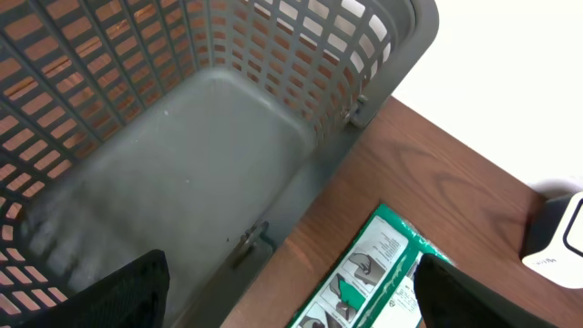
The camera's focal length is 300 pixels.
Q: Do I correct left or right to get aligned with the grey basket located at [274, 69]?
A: left
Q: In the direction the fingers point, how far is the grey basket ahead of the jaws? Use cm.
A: 38.2
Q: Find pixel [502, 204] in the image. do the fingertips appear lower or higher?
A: lower
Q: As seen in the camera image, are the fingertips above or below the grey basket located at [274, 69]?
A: below
